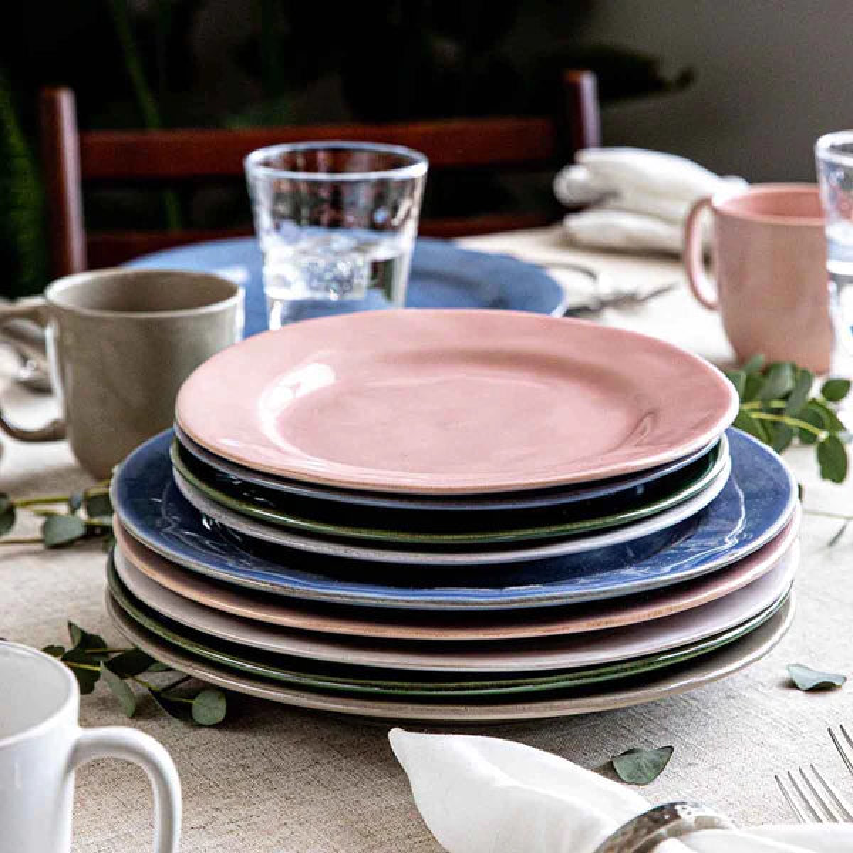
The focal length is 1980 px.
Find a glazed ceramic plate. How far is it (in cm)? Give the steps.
Pixel: (464, 589)
Opposite edges: (145, 543), (788, 521)
Span in pixels = √((788 − 145)² + (543 − 521)²) = 643 px
Real span ≈ 25.8 cm
Depth = focal length × real span ÷ span in pixels = 1980 × 25.8 ÷ 643 = 79.4 cm
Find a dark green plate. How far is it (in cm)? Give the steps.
Pixel: (404, 680)
Opposite edges: (114, 600), (762, 623)
Span in pixels = √((762 − 114)² + (623 − 600)²) = 648 px
Real span ≈ 25.1 cm
Depth = focal length × real span ÷ span in pixels = 1980 × 25.1 ÷ 648 = 76.7 cm
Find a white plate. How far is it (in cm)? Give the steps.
Pixel: (474, 650)
Opposite edges: (132, 593), (792, 582)
Span in pixels = √((792 − 132)² + (593 − 582)²) = 660 px
Real span ≈ 25.6 cm
Depth = focal length × real span ÷ span in pixels = 1980 × 25.6 ÷ 660 = 76.8 cm
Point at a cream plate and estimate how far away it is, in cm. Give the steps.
Pixel: (482, 714)
Opposite edges: (130, 640), (784, 634)
Span in pixels = √((784 − 130)² + (640 − 634)²) = 654 px
Real span ≈ 25.5 cm
Depth = focal length × real span ÷ span in pixels = 1980 × 25.5 ÷ 654 = 77.2 cm
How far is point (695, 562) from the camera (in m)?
0.782
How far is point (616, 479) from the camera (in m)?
0.793
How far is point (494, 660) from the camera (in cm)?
75.3
